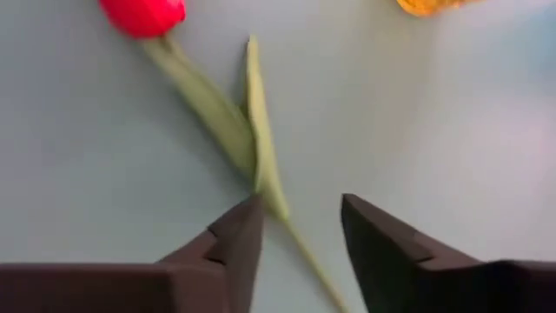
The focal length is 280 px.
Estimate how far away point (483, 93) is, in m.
0.236
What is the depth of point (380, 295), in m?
0.075
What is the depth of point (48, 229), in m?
0.127
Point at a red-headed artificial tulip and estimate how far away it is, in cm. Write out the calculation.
Location: (143, 16)
Opposite edges: (109, 19), (184, 19)
Size in pixels = 184 − 109 = 75 px
True size ≈ 3.2 cm
Distance = focal length × true size / size in pixels = 280 × 3.2 / 75 = 11.9 cm
